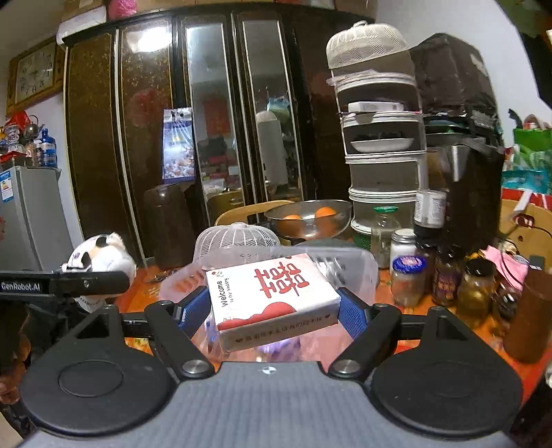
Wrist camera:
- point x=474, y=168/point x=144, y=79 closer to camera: point x=474, y=168
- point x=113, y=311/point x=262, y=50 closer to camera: point x=113, y=311
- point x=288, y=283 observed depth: 12.9 cm
